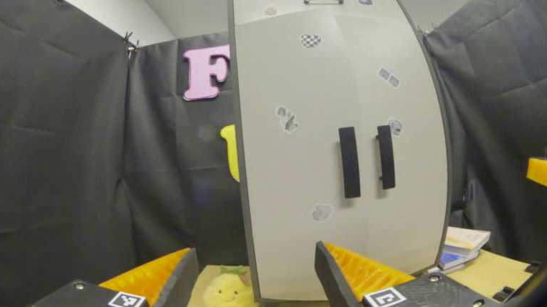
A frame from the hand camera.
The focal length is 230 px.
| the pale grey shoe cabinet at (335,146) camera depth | 48.7 cm. |
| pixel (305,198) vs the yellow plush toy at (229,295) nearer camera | Pixel (305,198). |
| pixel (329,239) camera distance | 48.8 cm. |
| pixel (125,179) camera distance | 105.4 cm. |
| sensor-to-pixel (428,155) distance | 48.7 cm. |
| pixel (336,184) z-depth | 48.7 cm. |
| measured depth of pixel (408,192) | 48.4 cm. |
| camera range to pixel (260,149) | 53.2 cm. |
